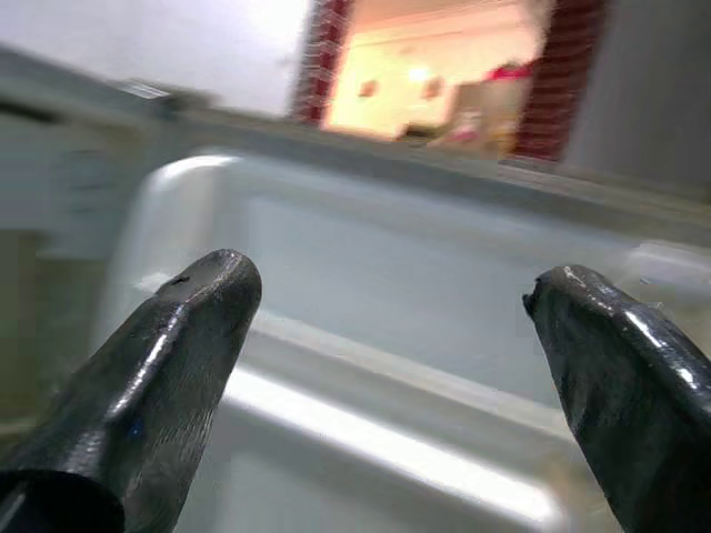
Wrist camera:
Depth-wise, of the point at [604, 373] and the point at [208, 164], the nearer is the point at [604, 373].
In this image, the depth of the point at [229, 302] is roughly 0.087 m.
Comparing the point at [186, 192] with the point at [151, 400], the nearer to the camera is the point at [151, 400].
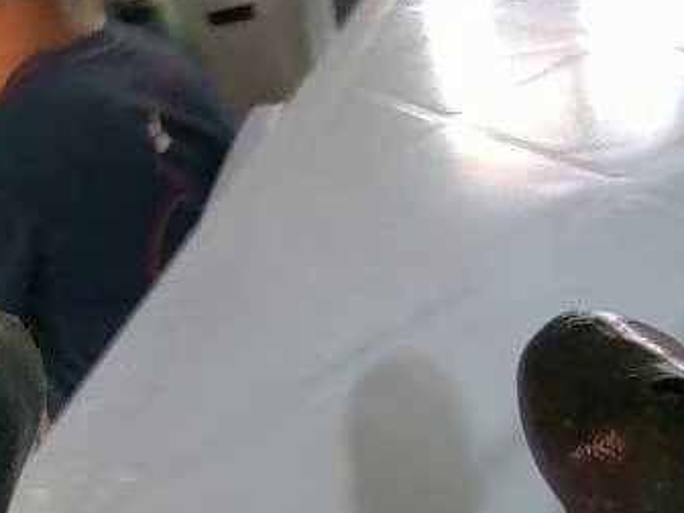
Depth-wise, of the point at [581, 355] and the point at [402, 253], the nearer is the point at [581, 355].
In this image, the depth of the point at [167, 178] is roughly 0.658 m.
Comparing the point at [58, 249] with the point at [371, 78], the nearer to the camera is the point at [371, 78].
